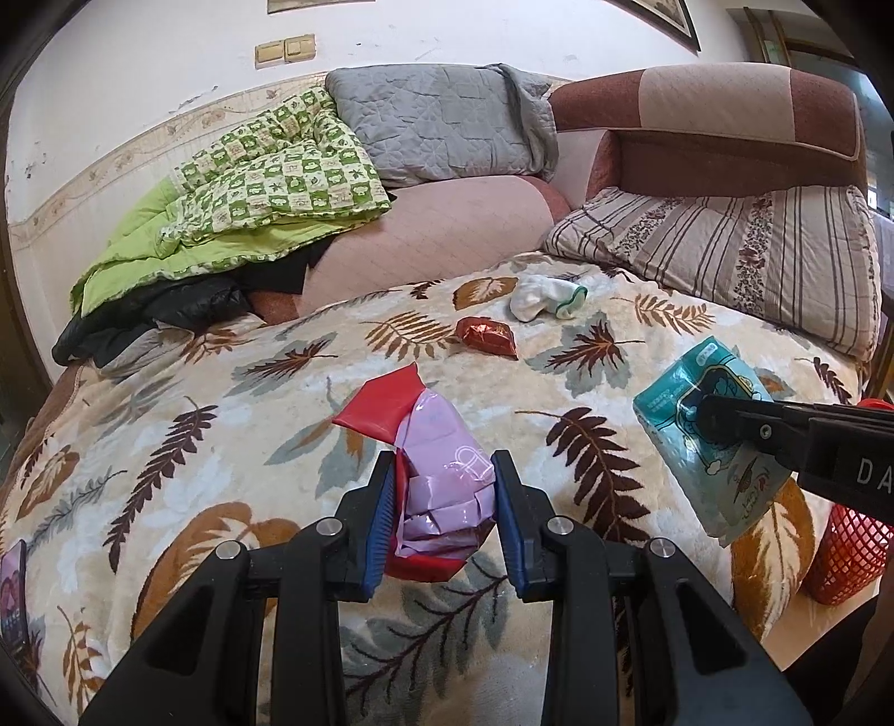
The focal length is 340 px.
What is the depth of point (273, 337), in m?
0.511
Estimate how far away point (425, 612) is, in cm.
14.2
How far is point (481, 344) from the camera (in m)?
0.377
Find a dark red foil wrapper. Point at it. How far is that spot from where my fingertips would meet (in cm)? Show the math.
Where the fingertips would meet: at (444, 461), depth: about 13.1 cm
Dark red foil wrapper: at (482, 334), depth: about 37.0 cm
Ahead = object depth - fingertip depth = 37.0 - 13.1 = 23.9 cm
Right of the fingertips: about 4.0 cm
Down from the fingertips: about -7.5 cm
Straight-line distance = sqrt(ahead^2 + right^2 + down^2) = sqrt(23.9^2 + 4.0^2 + (-7.5)^2) = 25.4 cm
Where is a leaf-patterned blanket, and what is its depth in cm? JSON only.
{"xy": [215, 444], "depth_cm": 27.4}
